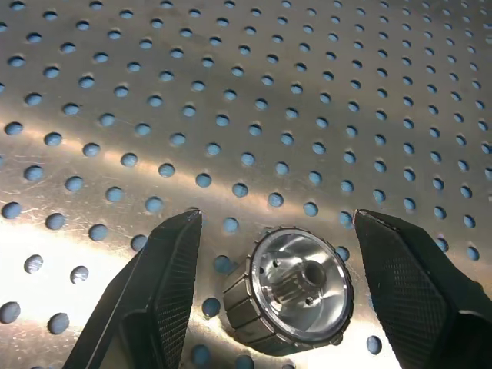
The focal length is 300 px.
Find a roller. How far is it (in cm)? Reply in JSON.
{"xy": [290, 289], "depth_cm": 9.7}
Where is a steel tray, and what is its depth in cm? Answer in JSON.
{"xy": [231, 116], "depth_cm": 16.6}
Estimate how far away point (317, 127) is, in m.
0.175
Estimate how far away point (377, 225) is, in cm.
8.9
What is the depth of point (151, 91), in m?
0.163
